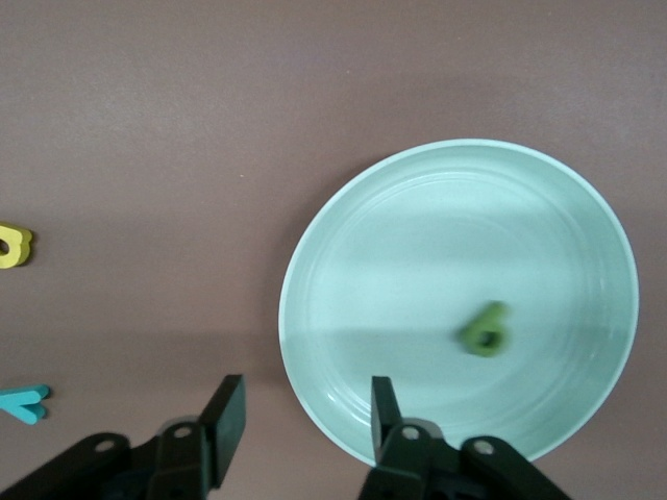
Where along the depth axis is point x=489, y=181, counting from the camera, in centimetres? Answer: about 22 cm
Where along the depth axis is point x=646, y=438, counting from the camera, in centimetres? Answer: about 27 cm
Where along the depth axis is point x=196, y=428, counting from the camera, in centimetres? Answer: about 12 cm
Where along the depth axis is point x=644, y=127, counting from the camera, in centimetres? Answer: about 23 cm
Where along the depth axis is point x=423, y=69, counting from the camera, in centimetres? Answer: about 22 cm
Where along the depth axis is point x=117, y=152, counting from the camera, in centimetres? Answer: about 22 cm
